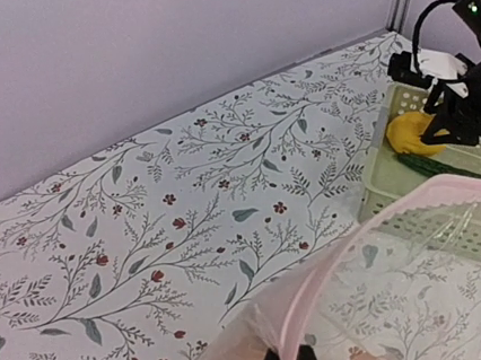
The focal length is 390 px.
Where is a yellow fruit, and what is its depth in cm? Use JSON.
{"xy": [403, 131], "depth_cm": 52.0}
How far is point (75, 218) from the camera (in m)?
0.446
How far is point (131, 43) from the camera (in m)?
0.471
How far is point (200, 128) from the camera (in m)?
0.566
